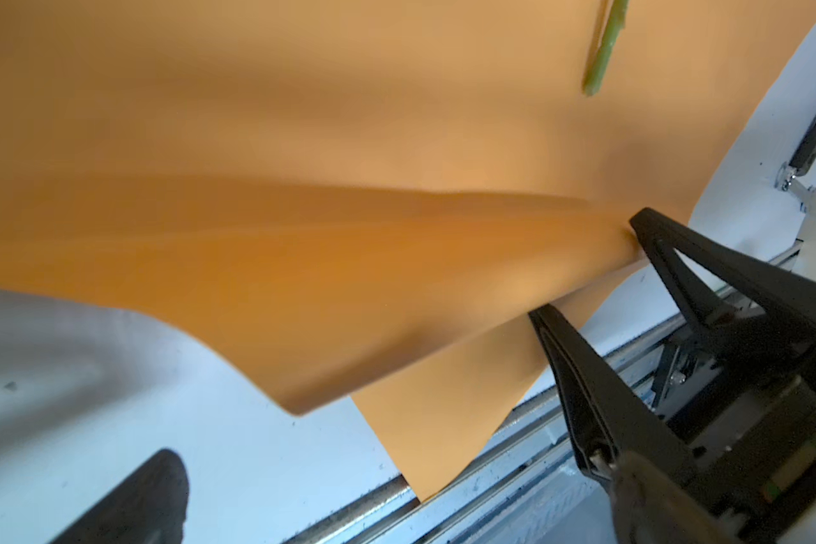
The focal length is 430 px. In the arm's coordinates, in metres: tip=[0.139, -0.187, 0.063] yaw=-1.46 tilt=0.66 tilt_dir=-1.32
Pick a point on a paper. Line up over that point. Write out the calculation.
Paper: at (204, 90)
Where the gripper would land: (325, 400)
Error right in the picture: about -0.014 m
Error up in the picture: about 0.076 m
Picture right, in the arm's axes = (cos(yaw), sin(yaw)) = (cos(-1.46), sin(-1.46)) = (0.111, -0.994)
Picture up, in the arm's axes = (-sin(yaw), cos(yaw)) = (0.994, 0.111)
Move = error right * picture right + error up * picture up = -0.014 * (0.111, -0.994) + 0.076 * (0.994, 0.111) = (0.074, 0.022) m
New position = tip + move = (0.139, -0.187) + (0.074, 0.022) = (0.213, -0.165) m
Length of the move = sqrt(0.074^2 + 0.022^2) = 0.077 m
Lined up already (within 0.02 m)? 0.077 >= 0.02, so no
